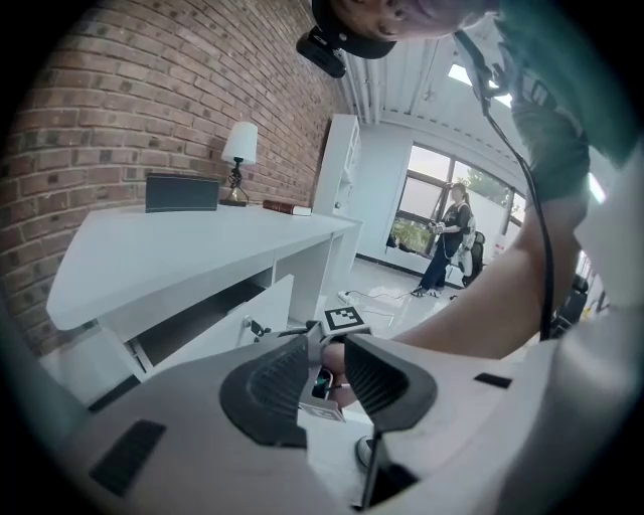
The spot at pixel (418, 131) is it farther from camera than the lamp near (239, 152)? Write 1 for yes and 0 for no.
1
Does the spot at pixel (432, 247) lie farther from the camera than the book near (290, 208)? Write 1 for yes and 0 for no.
1
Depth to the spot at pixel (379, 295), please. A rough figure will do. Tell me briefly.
That's 1.75 metres.
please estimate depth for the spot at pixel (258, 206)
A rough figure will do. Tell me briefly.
About 0.76 metres.
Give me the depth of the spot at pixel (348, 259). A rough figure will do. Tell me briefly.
Maybe 1.72 metres.
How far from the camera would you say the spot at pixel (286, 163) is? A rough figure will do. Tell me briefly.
That's 1.06 metres.
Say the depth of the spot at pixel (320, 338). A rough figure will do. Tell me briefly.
Estimated at 0.19 metres.
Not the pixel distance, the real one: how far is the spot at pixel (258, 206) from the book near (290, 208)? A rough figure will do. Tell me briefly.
About 0.23 metres, straight-line.
